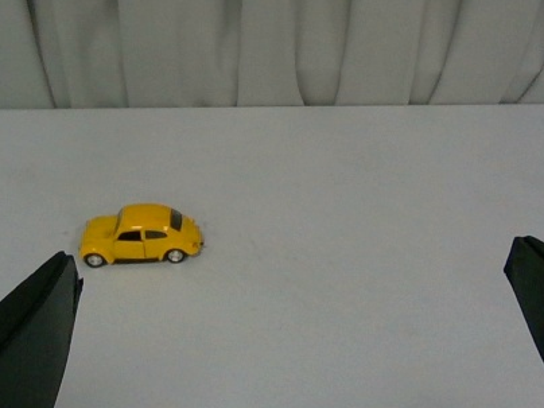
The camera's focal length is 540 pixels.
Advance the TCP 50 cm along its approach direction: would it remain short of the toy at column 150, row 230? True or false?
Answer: false
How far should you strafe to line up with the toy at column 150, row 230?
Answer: left: 7.1 cm
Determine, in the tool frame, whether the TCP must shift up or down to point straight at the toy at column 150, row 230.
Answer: down
